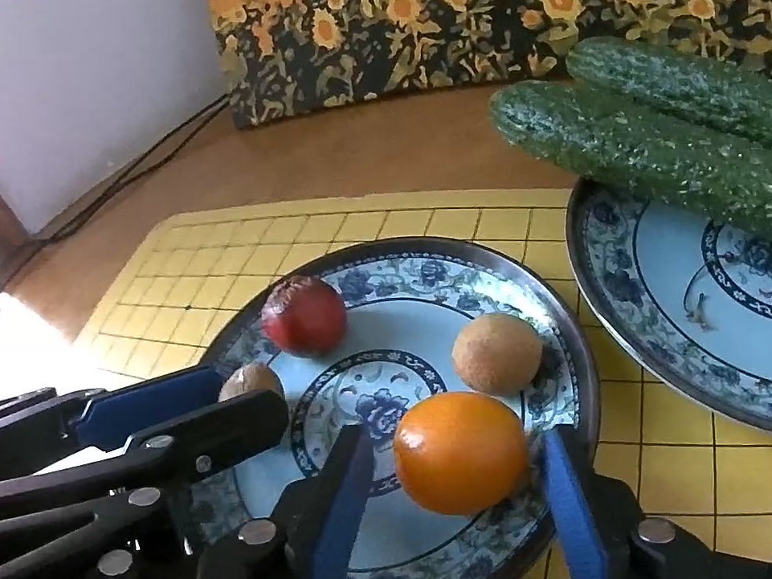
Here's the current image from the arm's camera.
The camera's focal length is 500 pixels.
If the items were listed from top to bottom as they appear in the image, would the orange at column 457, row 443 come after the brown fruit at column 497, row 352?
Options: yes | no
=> yes
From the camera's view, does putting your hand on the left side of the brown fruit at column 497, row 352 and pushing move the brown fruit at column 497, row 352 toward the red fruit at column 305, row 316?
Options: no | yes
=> no
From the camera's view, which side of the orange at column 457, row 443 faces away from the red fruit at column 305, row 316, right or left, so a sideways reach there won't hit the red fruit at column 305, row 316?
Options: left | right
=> right
